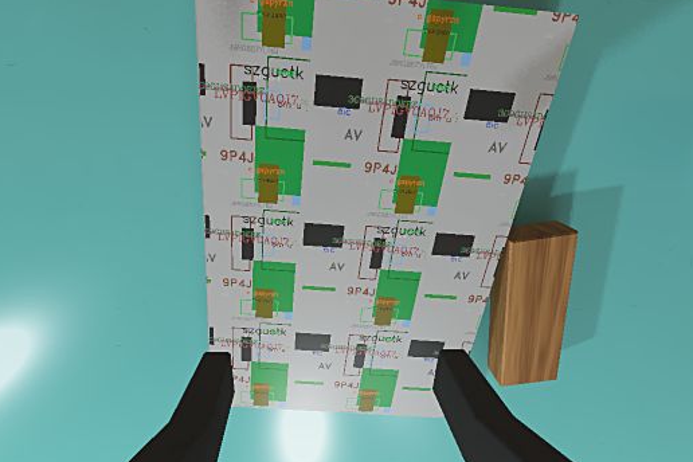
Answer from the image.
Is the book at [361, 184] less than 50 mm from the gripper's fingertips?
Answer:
No
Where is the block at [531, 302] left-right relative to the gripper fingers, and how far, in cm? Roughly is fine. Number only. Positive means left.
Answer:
-12
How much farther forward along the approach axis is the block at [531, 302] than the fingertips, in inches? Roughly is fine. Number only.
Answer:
3
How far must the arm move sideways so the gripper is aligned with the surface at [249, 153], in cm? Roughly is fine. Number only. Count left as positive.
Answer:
4
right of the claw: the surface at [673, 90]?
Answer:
Yes
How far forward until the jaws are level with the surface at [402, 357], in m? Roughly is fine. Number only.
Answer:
0.08
